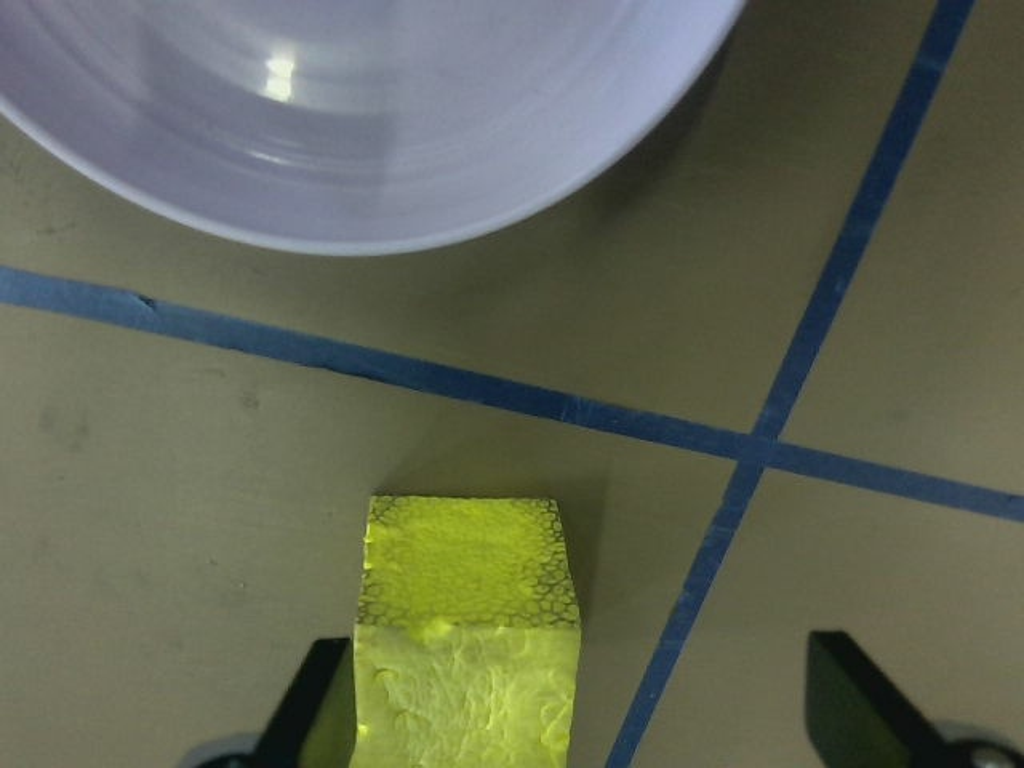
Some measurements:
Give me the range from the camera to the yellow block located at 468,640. 7.3 in
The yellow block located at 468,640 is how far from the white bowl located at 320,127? 5.3 in
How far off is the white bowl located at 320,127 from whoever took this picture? 7.3 in
